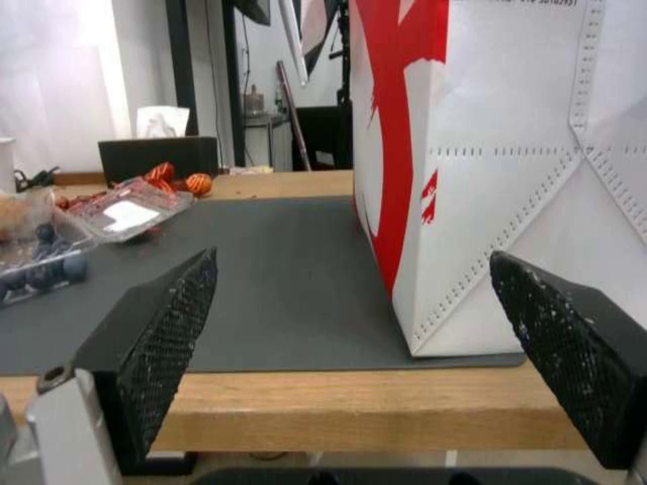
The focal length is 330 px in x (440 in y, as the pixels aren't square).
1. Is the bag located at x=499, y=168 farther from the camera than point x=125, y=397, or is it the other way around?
The bag located at x=499, y=168 is farther.
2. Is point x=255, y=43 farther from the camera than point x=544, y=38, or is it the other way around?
Point x=255, y=43 is farther.
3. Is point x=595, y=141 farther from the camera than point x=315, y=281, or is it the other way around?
Point x=315, y=281 is farther.
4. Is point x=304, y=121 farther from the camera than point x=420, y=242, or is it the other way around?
Point x=304, y=121 is farther.
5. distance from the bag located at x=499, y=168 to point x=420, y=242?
I get 5.1 cm.
